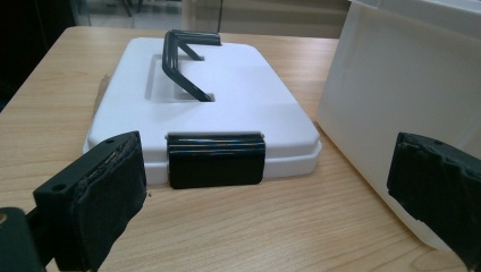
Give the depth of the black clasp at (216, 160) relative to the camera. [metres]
0.167 m from the camera.

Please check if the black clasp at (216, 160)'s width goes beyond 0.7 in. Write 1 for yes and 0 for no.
1

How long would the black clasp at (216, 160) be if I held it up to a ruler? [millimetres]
65 mm, roughly.

